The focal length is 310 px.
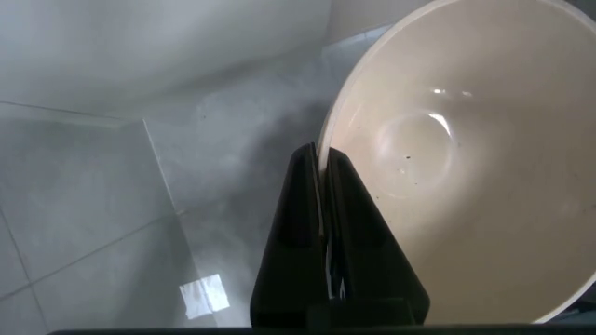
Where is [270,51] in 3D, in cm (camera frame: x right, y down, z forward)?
(-4.3, -19.3, 48.8)

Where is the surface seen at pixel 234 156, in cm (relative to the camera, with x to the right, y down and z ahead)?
(-14.6, -3.4, 70.7)

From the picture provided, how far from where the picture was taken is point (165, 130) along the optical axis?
2.291 ft

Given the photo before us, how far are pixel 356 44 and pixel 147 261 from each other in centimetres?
63.6

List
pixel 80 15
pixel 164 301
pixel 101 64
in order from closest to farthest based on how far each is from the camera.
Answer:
1. pixel 80 15
2. pixel 101 64
3. pixel 164 301

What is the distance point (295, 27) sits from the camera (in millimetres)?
420

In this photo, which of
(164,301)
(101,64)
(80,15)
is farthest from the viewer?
(164,301)

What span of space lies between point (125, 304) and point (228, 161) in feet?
1.15

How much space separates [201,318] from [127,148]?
16.15 inches

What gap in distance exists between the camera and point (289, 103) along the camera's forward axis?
0.70m

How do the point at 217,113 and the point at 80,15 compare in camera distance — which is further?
the point at 217,113

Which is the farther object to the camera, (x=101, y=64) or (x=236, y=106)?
(x=236, y=106)

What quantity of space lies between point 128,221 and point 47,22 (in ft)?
1.25

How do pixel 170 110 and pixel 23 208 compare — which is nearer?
pixel 23 208

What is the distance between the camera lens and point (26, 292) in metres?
0.33

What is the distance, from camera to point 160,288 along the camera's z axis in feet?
1.88

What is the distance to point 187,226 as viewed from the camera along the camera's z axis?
0.71 meters

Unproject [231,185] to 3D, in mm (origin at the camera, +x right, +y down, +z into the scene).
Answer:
(-153, 33, 710)

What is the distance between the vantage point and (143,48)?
0.34m

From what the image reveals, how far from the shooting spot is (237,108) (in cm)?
70.2

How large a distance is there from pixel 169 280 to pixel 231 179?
24.8 centimetres

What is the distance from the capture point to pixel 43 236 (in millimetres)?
371

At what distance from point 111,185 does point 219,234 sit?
26.7 cm
